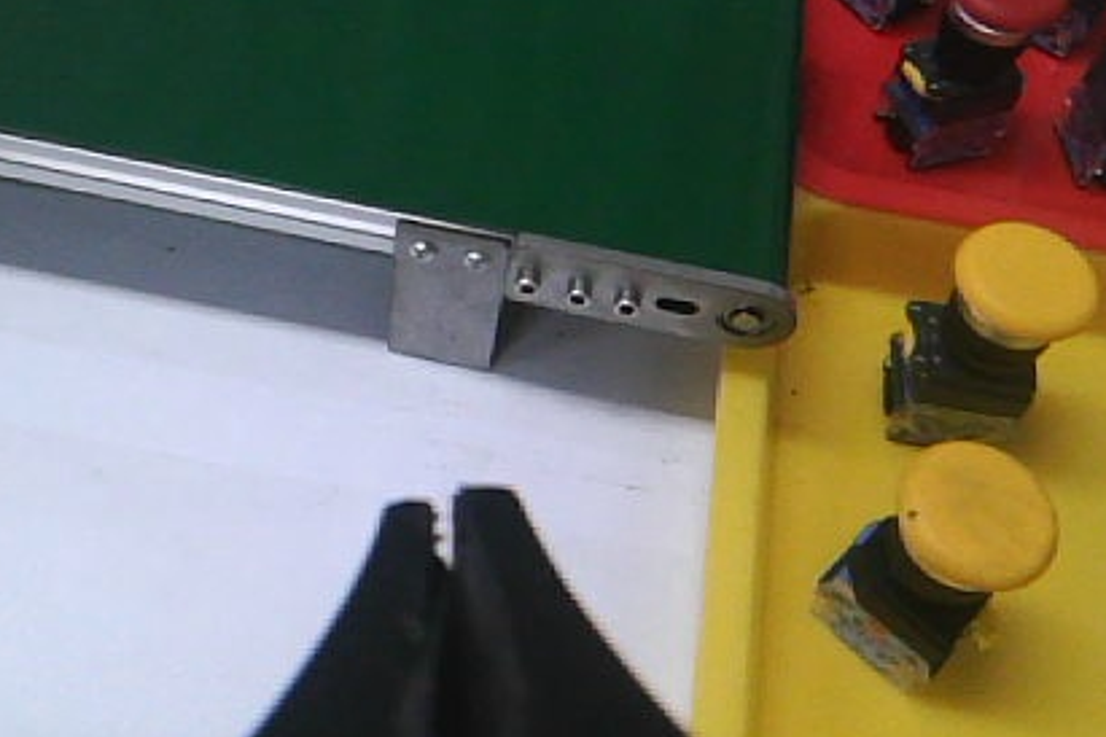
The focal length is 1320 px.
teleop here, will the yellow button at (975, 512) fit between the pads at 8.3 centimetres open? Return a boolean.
true

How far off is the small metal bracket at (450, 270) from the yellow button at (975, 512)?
15.1 centimetres

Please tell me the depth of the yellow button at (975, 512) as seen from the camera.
32.1 centimetres

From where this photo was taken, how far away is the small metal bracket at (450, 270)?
38.4 centimetres

